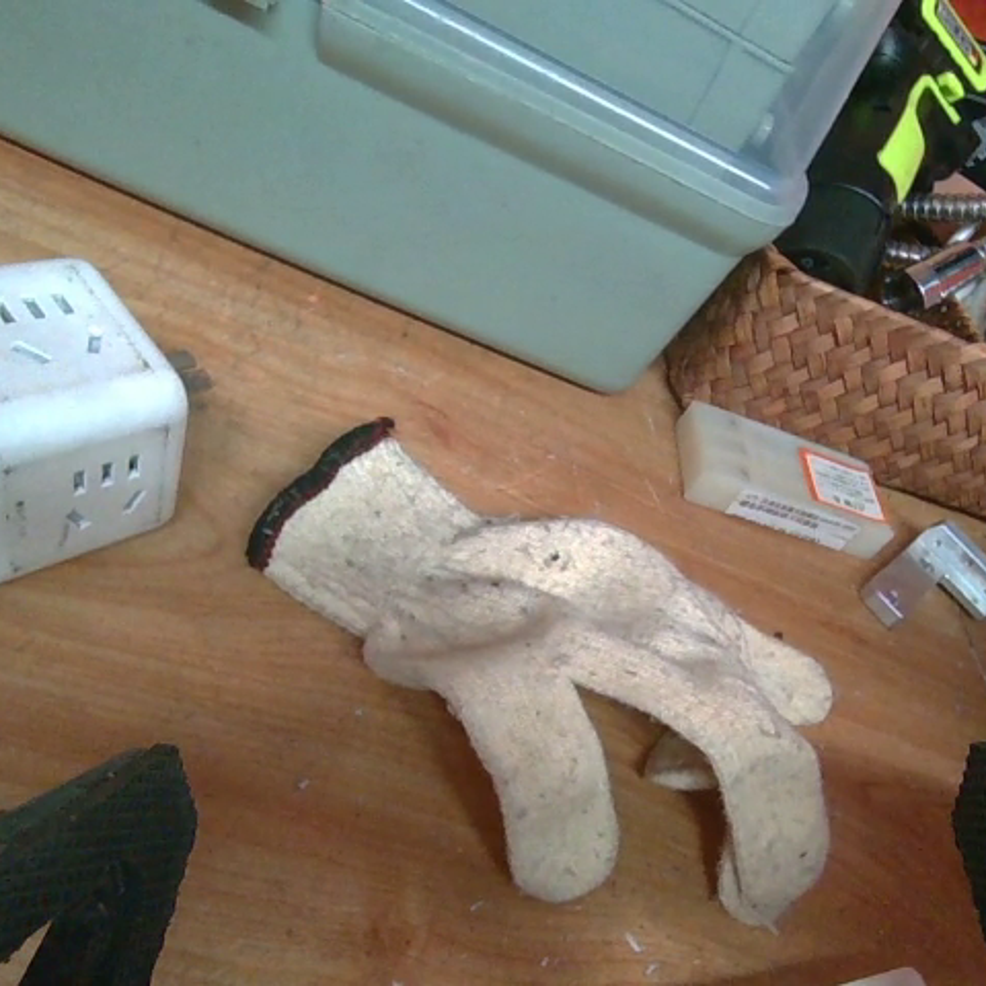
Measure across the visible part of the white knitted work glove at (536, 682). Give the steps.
Real size ≈ 18.7 cm
Edges: (276, 499), (815, 879)
Apparent size = √((815 - 276)² + (879 - 499)²) = 659 px
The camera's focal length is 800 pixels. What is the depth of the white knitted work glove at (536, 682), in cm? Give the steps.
Depth = focal length · real size / apparent size = 800 · 18.7 / 659 = 22.7 cm
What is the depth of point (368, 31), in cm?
23.9
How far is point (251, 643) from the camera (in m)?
0.216
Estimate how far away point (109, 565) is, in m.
0.213
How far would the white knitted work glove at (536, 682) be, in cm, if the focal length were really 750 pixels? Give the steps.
Depth = focal length · real size / apparent size = 750 · 18.7 / 659 = 21.3 cm
